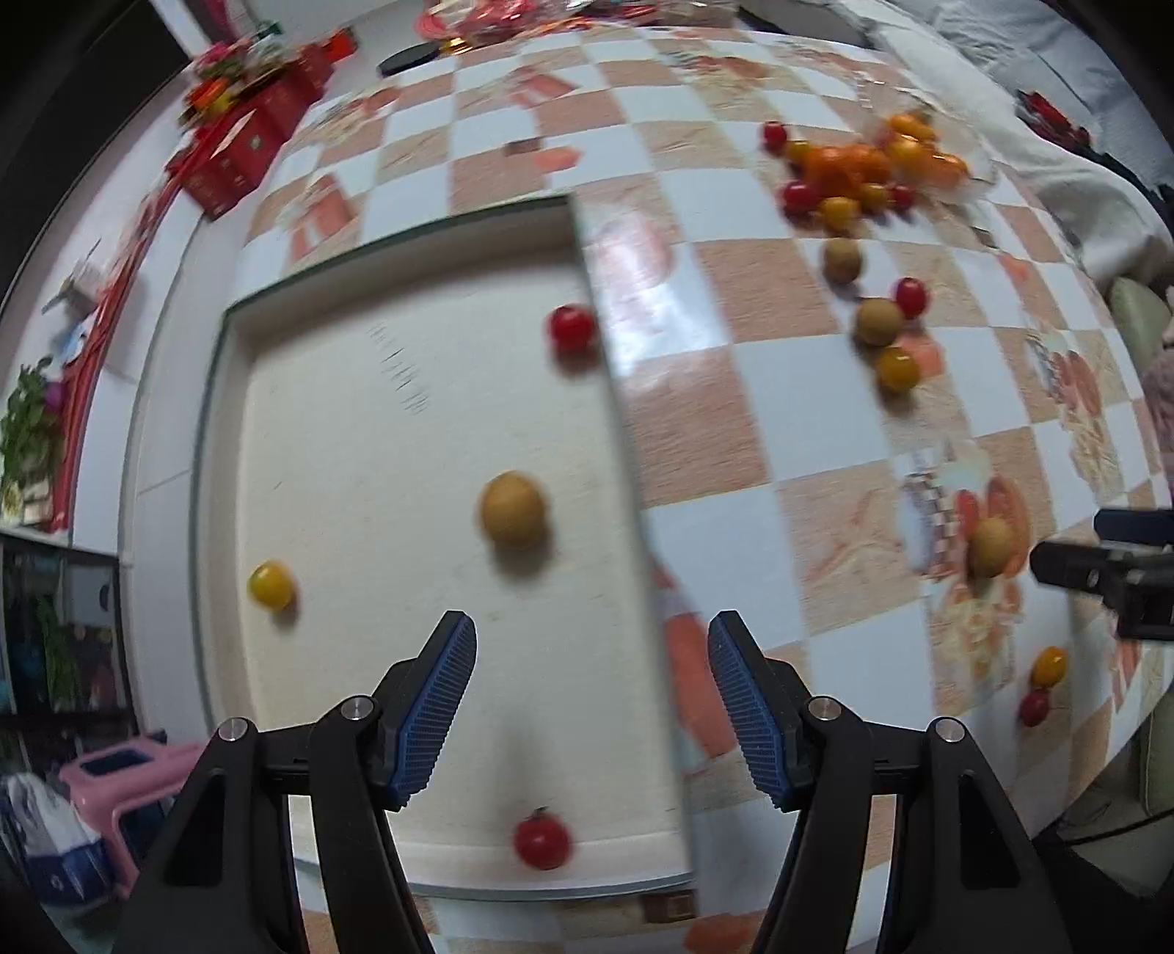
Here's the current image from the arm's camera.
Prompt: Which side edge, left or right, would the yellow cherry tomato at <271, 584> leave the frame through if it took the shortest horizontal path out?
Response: Left.

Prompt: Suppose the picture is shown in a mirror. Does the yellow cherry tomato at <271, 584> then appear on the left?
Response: No.

